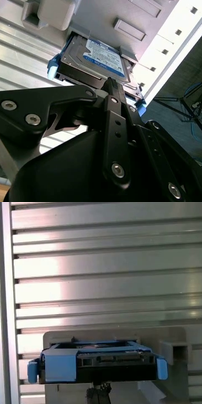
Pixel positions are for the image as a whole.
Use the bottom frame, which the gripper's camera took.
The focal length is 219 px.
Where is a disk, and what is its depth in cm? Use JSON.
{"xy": [98, 365], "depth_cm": 18.6}
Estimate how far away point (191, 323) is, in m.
0.34
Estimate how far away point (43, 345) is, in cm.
33.5
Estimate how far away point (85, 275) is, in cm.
34.3
